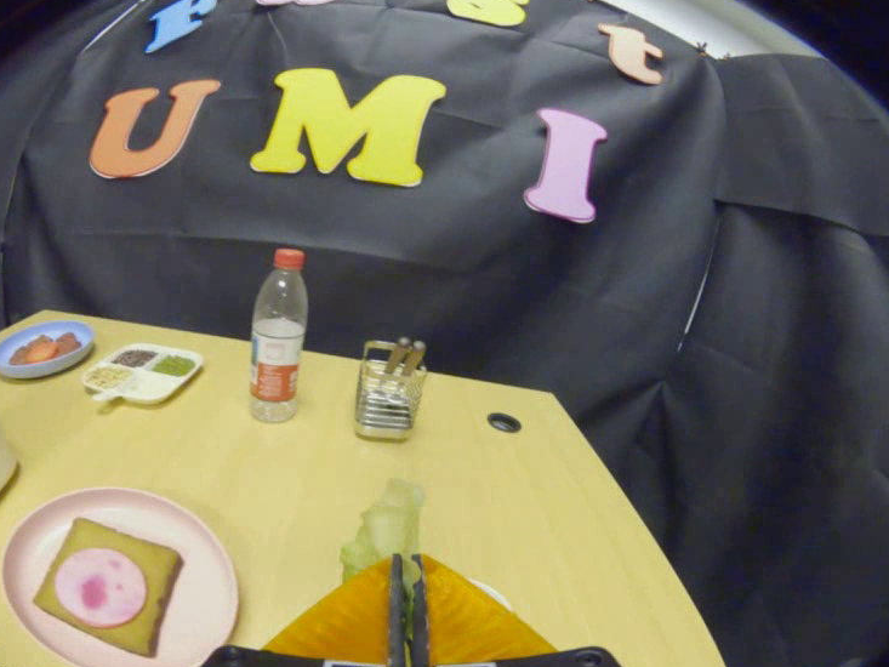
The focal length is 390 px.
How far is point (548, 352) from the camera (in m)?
0.86
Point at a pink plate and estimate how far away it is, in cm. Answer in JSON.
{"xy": [136, 512], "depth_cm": 25.3}
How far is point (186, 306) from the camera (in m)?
0.71
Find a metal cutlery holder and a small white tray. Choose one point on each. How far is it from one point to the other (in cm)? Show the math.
Metal cutlery holder: pixel (389, 391), depth: about 47.1 cm
Small white tray: pixel (152, 388), depth: about 43.8 cm
Offset in the image plane: about 32.9 cm
Depth offset = 47.1 - 43.8 = 3.3 cm
Total distance = sqrt(offset in the image plane^2 + depth offset^2) = sqrt(32.9^2 + 3.3^2) = 33.1 cm
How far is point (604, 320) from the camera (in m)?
0.81
